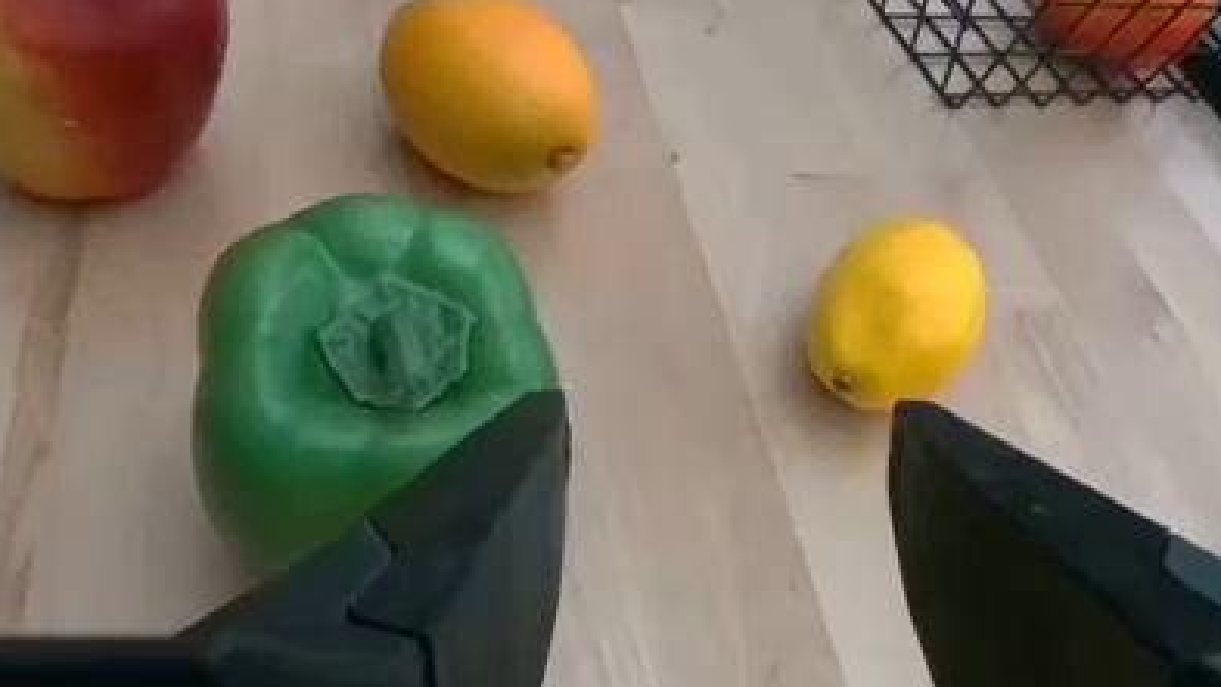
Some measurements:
Seen from the camera, does reaching the green pepper at (371, 321) from its right put the hand between the yellow lemon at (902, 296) and the green pepper at (371, 321)?

Yes.

The arm sets a ruler down so it separates the green pepper at (371, 321) from the yellow lemon. Which side of the ruler is the green pepper at (371, 321) on in the image, right or left?

Left.

